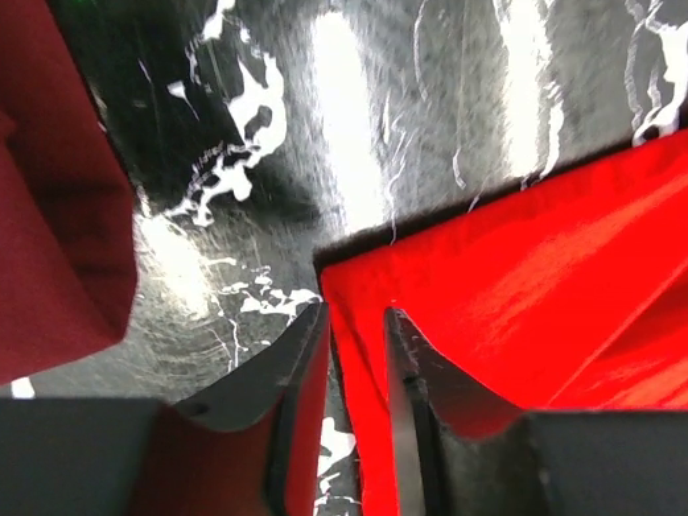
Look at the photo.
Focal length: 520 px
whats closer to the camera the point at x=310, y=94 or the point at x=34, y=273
the point at x=34, y=273
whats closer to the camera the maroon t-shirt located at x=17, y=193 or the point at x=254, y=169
the maroon t-shirt located at x=17, y=193
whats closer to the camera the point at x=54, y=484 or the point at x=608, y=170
the point at x=54, y=484
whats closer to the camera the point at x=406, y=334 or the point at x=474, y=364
the point at x=406, y=334
